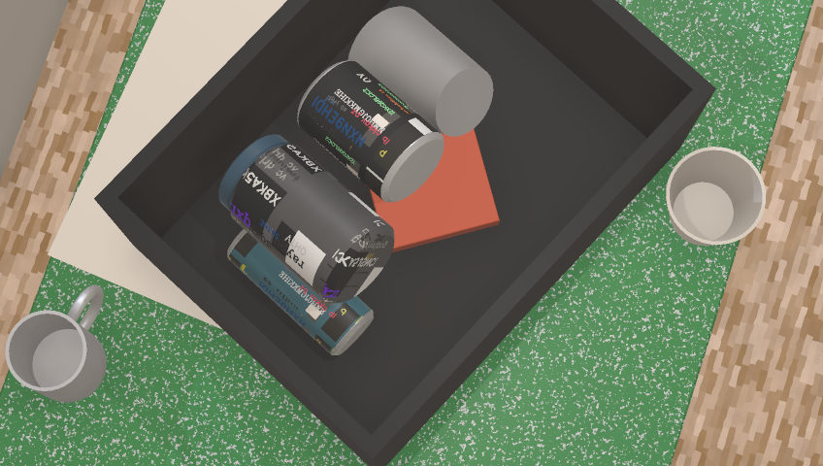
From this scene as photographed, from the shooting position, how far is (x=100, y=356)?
1.70 m

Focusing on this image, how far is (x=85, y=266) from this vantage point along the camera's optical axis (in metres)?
1.75

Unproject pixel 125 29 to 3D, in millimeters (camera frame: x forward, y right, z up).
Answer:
(2698, -396, 282)

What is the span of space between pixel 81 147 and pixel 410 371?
107.5cm

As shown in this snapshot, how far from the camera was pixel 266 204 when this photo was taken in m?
1.62

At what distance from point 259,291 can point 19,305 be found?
0.98 meters

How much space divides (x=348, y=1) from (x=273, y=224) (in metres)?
0.20

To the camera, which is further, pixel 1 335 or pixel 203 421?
pixel 1 335

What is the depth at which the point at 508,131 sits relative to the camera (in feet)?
5.78

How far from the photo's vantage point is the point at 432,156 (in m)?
1.64

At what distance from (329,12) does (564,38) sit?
0.703ft

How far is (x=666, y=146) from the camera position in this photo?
1.57 metres

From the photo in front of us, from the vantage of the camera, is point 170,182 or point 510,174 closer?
point 170,182

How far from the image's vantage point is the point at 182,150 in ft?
5.20

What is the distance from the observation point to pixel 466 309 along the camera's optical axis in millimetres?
1734

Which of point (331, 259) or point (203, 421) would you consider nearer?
point (331, 259)

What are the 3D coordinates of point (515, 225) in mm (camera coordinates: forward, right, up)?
(1747, 94, 7)

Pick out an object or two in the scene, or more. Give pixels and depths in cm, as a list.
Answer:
- cup (714, 196): 175.0 cm
- jar (307, 218): 161.0 cm
